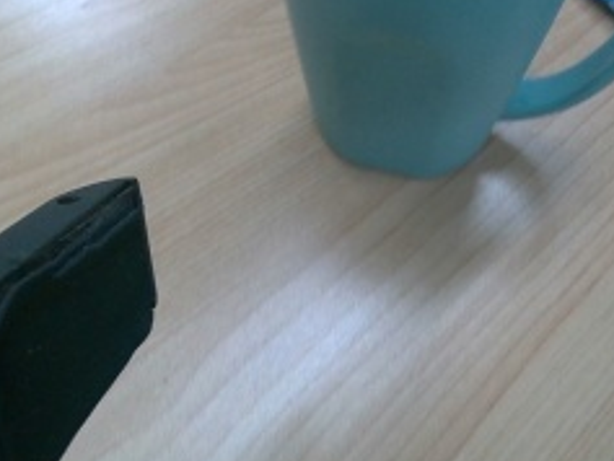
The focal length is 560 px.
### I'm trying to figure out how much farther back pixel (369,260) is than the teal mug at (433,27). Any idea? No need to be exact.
3 in

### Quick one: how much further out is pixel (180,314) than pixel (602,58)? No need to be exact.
1 in

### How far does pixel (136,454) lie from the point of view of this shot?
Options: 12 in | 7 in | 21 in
7 in

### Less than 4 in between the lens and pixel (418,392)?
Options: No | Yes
No

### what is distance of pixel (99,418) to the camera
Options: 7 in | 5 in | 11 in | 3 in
7 in

